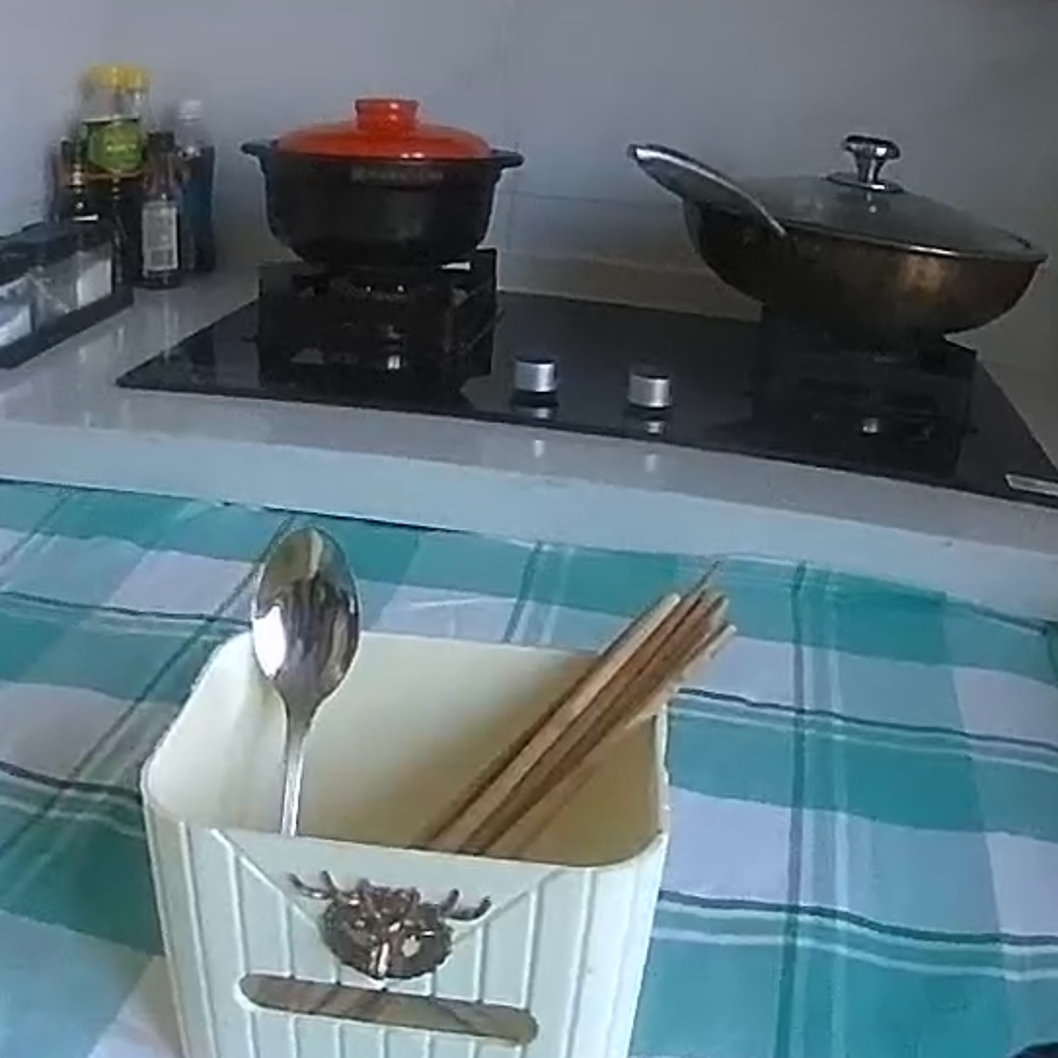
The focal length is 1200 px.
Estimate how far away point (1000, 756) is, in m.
0.618
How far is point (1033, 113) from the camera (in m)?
1.067
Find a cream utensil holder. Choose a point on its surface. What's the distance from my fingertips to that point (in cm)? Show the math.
Where the fingertips would meet: pixel (496, 1022), depth: about 12.9 cm
Cream utensil holder: pixel (347, 965), depth: about 36.1 cm
Forward = object depth - fingertip depth = 36.1 - 12.9 = 23.2 cm
Right of the fingertips: about -4.4 cm
Down from the fingertips: about 4.8 cm
Distance = sqrt(forward^2 + right^2 + down^2) = sqrt(23.2^2 + (-4.4)^2 + 4.8^2) = 24.1 cm
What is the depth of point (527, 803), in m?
0.418
